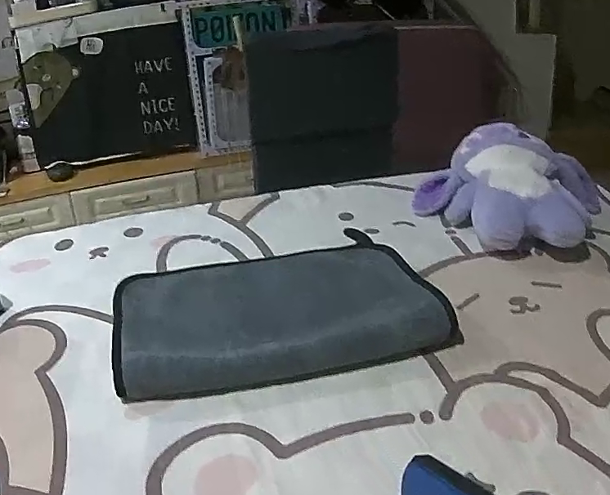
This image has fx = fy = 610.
How far back from the lens is the grey towel seen at (x=276, y=319)? Answer in a sentence. If something is missing from the image, reply skip.
Measured from the camera, the grey towel seen at (x=276, y=319) is 54.2 cm away.
How far away does the point at (x=508, y=114) sit from the point where this was shot? Answer in a sentence.
The range from the camera to the point at (x=508, y=114) is 253.0 cm.
Point to a bear-pattern cloth, then give the depth in centimeters. If something is missing from the image, reply skip.
(x=121, y=458), 41.4 cm
Point to the purple plush toy. If something is missing from the image, reply skip.
(x=513, y=197)
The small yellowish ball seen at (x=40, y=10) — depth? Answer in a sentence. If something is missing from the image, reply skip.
skip
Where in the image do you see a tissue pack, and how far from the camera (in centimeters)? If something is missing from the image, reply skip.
skip
